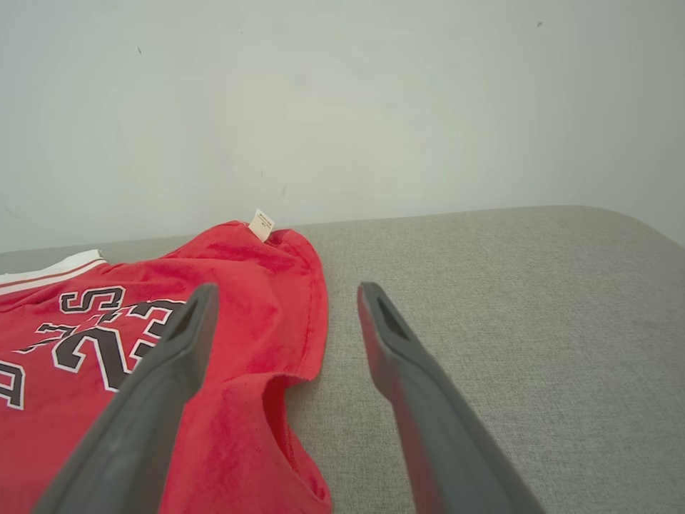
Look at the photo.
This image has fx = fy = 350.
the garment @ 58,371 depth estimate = 214 millimetres
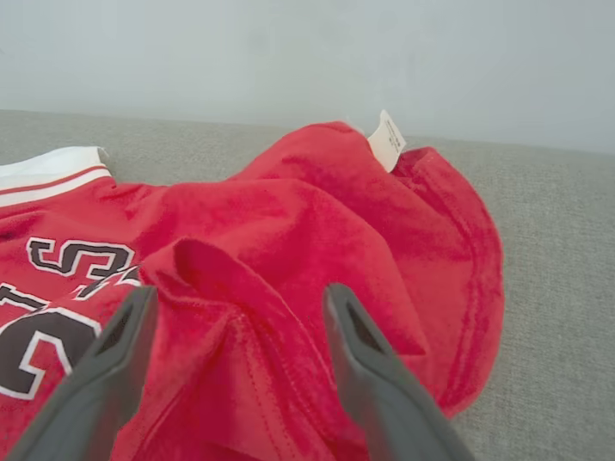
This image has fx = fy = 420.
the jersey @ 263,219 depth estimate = 199 millimetres
